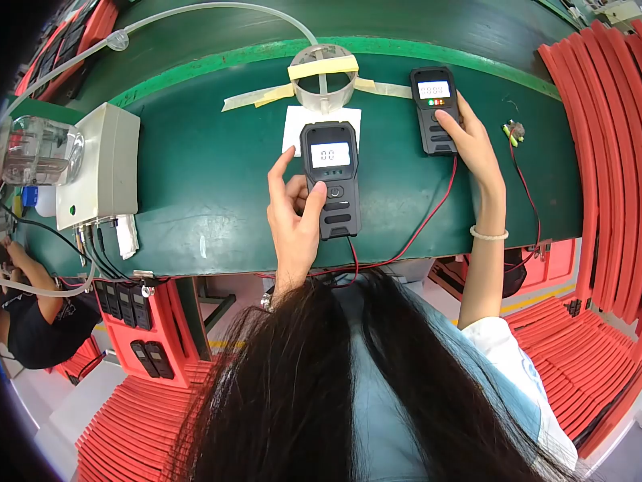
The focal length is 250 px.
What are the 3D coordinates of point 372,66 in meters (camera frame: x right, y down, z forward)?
(0.065, -0.252, 0.285)

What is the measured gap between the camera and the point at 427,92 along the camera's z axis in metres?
0.266

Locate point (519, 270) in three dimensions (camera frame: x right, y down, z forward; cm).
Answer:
(55.8, 8.8, 53.2)

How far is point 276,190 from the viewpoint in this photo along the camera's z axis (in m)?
0.262

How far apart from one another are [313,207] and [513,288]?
0.649 meters

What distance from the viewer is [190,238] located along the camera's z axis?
326mm

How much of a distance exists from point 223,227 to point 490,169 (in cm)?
35.5

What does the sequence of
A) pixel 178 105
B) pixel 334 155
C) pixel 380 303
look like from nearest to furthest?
1. pixel 334 155
2. pixel 178 105
3. pixel 380 303

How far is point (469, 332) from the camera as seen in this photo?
0.947 feet

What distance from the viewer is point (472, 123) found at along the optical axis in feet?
0.796

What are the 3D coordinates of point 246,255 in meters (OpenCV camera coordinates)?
(-0.101, 0.020, 0.324)

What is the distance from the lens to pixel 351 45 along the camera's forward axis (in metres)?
0.279

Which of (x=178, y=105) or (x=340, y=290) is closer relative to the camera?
(x=178, y=105)

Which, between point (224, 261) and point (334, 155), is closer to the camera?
point (334, 155)

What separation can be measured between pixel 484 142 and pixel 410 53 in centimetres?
18.0

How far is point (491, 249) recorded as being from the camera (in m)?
0.266

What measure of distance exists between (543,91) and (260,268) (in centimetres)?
60.7

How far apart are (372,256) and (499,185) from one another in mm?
195

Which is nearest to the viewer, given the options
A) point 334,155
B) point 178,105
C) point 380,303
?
point 334,155

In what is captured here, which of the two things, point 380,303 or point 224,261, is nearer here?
point 224,261

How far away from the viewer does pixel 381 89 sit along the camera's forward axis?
0.292 meters

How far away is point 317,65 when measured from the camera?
238 mm

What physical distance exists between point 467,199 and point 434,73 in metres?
0.192
